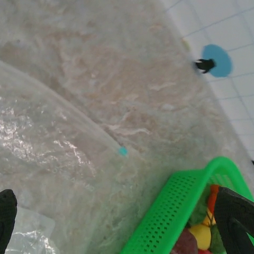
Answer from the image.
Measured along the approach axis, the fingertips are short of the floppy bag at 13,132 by 15.1 cm.
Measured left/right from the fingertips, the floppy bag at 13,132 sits 12.4 cm left.
